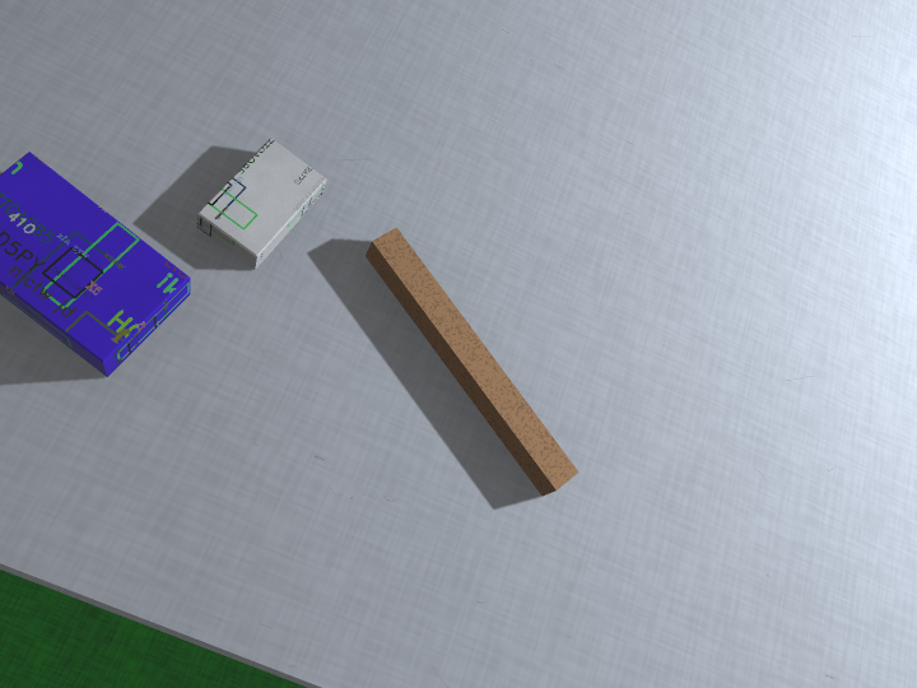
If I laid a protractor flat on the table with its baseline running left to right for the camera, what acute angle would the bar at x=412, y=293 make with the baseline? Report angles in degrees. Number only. 52
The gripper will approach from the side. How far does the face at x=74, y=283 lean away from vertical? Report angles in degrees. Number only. 90
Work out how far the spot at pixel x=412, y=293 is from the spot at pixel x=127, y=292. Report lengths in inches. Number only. 5
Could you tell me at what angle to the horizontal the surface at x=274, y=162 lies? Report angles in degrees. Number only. 0
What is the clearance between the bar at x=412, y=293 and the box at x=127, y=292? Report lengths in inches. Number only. 3
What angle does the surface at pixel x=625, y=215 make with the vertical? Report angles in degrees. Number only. 90
